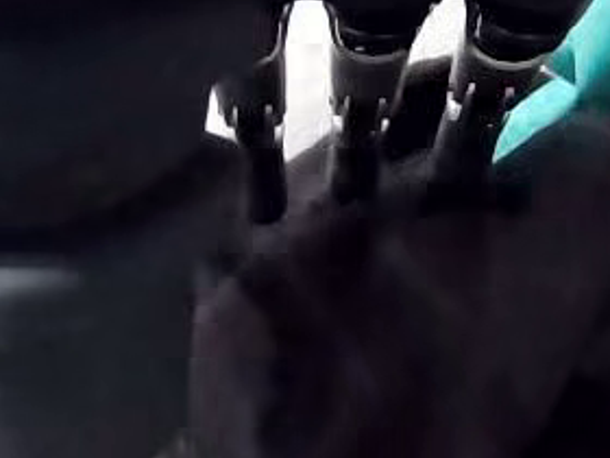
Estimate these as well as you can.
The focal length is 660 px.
Work out whether the surface at (201, 179) or the surface at (589, 278) is the more distant one.
Answer:
surface at (589, 278)
Work out whether the surface at (508, 240) or the surface at (160, 64) is the more distant one.
Answer:
surface at (508, 240)
Work out whether the surface at (537, 278) or the surface at (192, 227) is the more distant one.
Answer:
surface at (537, 278)
Looking at this photo, what's the depth of the surface at (460, 230) in cm? Number only.
Answer:
13.4
How distant is the surface at (589, 278) from the surface at (160, 64) in cm? Number only.
Answer:
10.6
